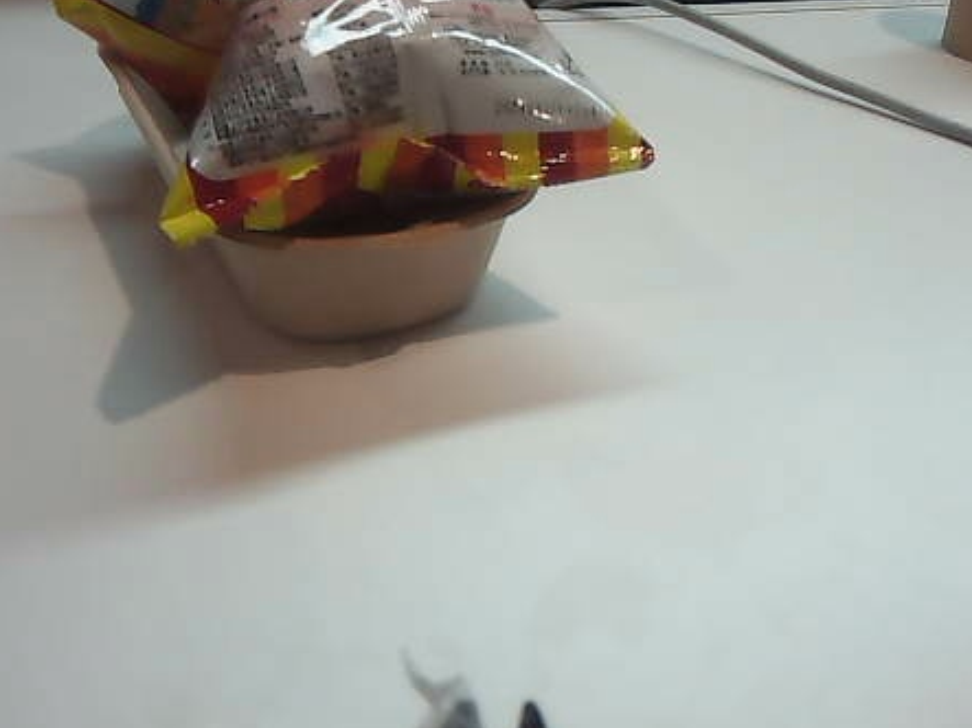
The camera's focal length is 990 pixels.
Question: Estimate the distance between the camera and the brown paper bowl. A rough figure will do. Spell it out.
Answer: Thirty centimetres.

